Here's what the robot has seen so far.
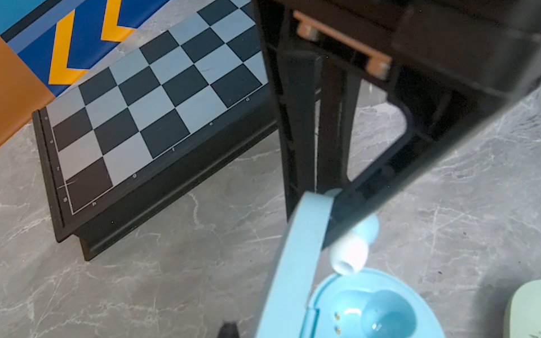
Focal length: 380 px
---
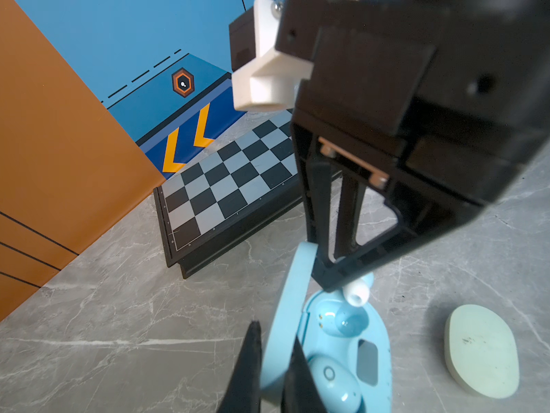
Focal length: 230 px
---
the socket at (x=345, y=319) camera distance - 4.4 inches.
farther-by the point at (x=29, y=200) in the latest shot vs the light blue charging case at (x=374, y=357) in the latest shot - 9.7 inches.
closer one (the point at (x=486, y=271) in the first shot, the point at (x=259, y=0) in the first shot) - The point at (x=259, y=0) in the first shot.
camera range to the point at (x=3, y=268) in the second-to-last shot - 12.9 inches.
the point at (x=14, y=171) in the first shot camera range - 15.2 inches.
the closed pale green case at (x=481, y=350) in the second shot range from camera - 7.0 inches.
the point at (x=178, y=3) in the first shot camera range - 19.0 inches.
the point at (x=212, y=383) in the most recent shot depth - 9.3 inches.
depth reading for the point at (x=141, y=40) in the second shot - 14.3 inches.
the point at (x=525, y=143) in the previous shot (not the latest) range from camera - 10.9 inches.
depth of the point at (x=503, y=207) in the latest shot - 10.1 inches.
